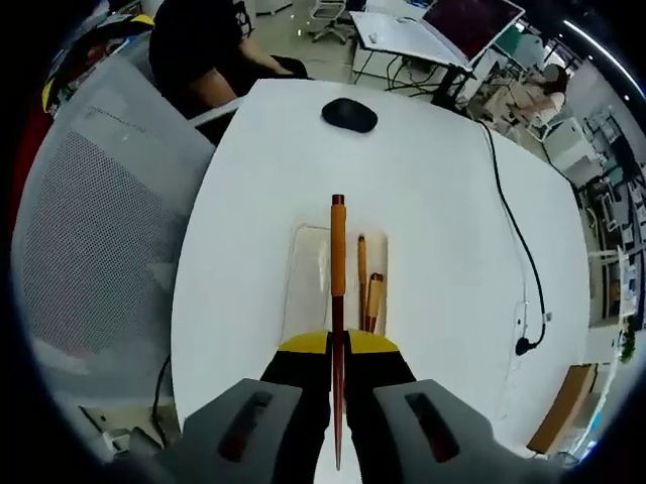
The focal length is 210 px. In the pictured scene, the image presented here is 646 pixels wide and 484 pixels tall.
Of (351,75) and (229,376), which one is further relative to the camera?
(351,75)

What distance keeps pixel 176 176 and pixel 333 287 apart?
1.010 ft

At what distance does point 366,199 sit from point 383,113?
0.208m

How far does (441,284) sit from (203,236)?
350mm

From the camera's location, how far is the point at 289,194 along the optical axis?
296 millimetres

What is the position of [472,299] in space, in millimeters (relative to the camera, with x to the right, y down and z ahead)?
(218, 103, 272)

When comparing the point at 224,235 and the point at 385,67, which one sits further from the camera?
the point at 385,67

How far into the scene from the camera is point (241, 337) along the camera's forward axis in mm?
231

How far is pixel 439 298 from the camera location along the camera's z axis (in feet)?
0.881

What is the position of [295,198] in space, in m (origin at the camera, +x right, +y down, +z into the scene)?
(-0.055, -0.051, 0.295)

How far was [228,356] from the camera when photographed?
0.220 m

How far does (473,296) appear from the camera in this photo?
273mm

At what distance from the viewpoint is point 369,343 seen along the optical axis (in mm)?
90

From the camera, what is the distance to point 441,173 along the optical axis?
0.336m

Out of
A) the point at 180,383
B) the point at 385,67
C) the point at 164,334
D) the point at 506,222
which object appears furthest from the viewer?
the point at 385,67

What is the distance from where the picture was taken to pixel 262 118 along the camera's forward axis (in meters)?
0.340

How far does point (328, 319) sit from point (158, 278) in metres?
0.264

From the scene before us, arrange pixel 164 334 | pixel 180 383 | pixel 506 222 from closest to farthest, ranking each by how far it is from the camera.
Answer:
1. pixel 180 383
2. pixel 164 334
3. pixel 506 222

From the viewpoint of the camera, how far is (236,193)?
290 mm

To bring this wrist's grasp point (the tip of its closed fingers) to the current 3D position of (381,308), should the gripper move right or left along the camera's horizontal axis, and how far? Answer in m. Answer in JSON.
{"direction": "right", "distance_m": 0.048}

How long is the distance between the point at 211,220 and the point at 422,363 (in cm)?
36.3

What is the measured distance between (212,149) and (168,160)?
0.093 meters

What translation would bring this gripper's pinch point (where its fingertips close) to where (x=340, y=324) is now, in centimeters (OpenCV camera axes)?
(-0.8, -0.5, -1.6)

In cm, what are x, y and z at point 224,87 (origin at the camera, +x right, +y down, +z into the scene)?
(-33.9, -45.7, 47.8)

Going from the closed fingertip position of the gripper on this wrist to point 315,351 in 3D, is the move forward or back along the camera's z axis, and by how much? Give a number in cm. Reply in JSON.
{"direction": "back", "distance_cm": 4.5}

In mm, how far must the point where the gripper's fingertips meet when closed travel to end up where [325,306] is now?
132
